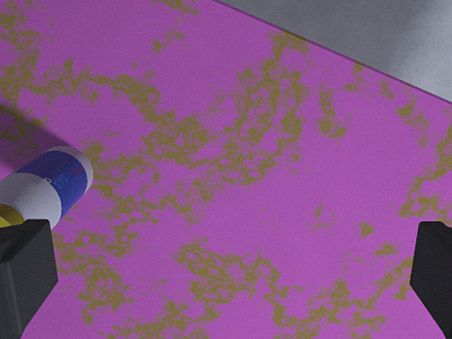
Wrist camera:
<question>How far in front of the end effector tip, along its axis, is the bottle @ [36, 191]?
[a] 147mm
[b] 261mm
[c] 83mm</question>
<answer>[a] 147mm</answer>
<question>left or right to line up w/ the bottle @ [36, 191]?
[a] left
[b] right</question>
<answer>[a] left</answer>
